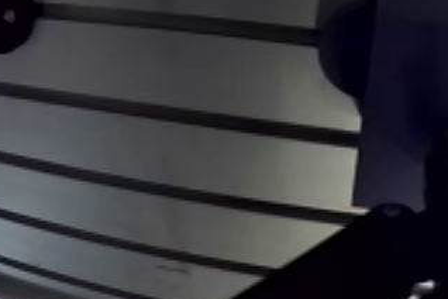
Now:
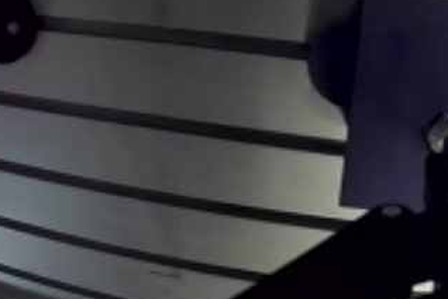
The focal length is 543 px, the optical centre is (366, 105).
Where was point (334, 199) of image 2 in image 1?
[348, 193]
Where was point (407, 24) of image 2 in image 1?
[428, 11]
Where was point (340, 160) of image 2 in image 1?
[353, 152]
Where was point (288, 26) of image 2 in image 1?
[297, 11]
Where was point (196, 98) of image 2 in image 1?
[202, 87]
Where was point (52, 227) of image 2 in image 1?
[56, 220]
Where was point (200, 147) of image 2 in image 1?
[207, 138]
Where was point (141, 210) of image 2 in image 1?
[146, 204]
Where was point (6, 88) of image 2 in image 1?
[5, 78]
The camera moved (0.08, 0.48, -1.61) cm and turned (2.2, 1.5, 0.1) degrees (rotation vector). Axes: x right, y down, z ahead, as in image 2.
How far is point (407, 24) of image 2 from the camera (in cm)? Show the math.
In image 1: (428, 11)
Lens distortion: small
Without the rotation = (428, 11) rotated by (-2.2, -1.5, -0.1) degrees = (413, 32)
Parallax in y = 32 − 24 = 8 px, too small to triangulate
Depth ≈ 18.8 cm
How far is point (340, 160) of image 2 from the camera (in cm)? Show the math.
In image 1: (353, 152)
Lens distortion: small
Without the rotation = (353, 152) rotated by (-2.2, -1.5, -0.1) degrees = (339, 173)
Parallax in y = 173 − 160 = 13 px
Pixels from centre = 173 − 105 = 68 px
Depth = (focal length × move down − pixels from centre × move ahead) / parallax = (543 × 0.48 − 68 × (-1.61)) / 13 = (260.64 − (-109.48)) / 13 = 370.12 / 13 = 28.5 cm
